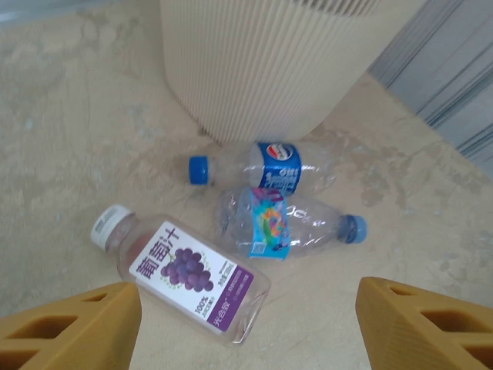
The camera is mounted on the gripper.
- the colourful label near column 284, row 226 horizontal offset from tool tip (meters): 0.037 right
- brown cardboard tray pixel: Brown cardboard tray not visible.
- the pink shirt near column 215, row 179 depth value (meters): Not in the image.
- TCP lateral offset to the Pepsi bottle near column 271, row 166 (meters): 0.026 right
